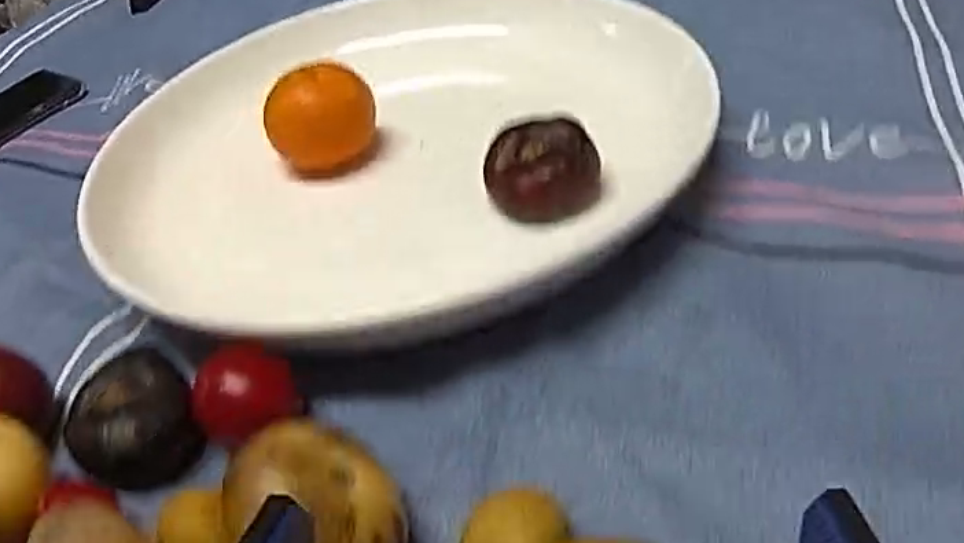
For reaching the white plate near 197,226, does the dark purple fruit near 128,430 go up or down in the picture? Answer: up
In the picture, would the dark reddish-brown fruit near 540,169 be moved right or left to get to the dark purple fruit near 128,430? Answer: left
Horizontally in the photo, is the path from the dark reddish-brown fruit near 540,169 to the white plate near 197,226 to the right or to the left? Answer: left
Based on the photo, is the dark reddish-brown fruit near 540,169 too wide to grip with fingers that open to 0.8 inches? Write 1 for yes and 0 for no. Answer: 1
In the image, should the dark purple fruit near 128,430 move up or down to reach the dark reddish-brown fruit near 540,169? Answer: up
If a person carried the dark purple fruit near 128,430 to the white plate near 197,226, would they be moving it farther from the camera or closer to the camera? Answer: farther
